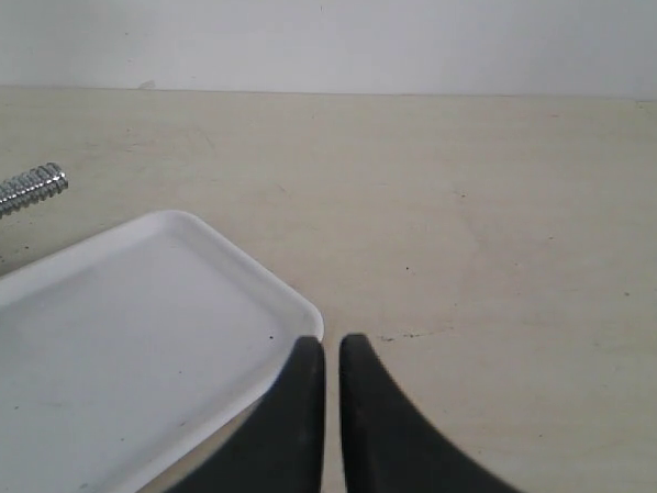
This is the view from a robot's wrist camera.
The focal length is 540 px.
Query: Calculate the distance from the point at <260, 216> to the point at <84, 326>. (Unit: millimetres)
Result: Close to 168 millimetres.
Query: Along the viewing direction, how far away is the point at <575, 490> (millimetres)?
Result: Somewhere near 287 millimetres.
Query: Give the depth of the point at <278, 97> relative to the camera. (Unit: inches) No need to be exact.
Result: Maybe 27 inches.
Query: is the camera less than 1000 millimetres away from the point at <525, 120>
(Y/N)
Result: Y
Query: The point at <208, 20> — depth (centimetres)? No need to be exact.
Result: Maybe 64 centimetres.
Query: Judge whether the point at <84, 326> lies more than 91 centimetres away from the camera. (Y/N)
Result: N
